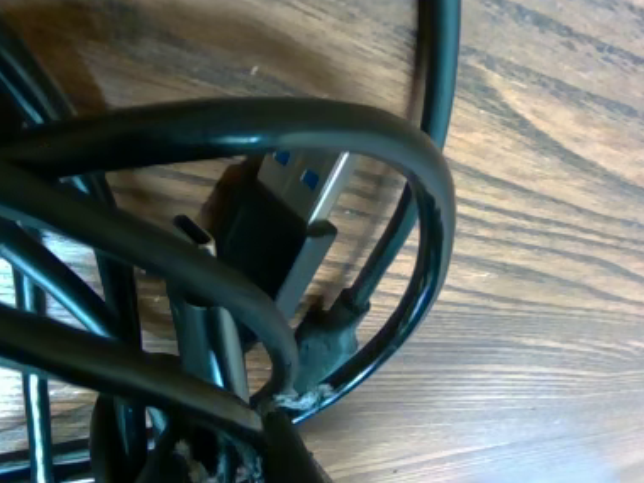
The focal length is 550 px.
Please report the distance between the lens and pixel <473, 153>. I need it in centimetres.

Close to 10.3 cm.

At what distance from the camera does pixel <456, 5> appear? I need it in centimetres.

Approximately 7.4 cm.

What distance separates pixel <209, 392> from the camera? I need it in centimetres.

The depth is 7.2 cm.

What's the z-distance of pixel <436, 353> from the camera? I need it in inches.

Somewhere near 6.7 in.

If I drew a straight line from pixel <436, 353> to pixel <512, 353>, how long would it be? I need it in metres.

About 0.037 m.

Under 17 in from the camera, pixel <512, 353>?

Yes.

